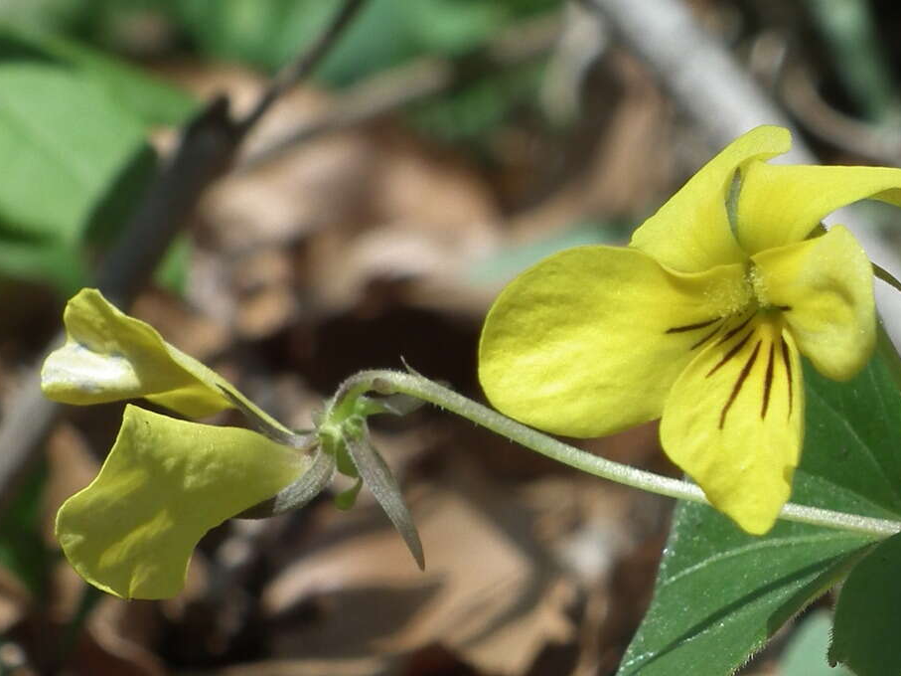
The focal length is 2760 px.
- the yellow petal at (599, 338) tip-to-tip length: 11mm.
- grip width for the yellow petal at (599, 338): 7mm.
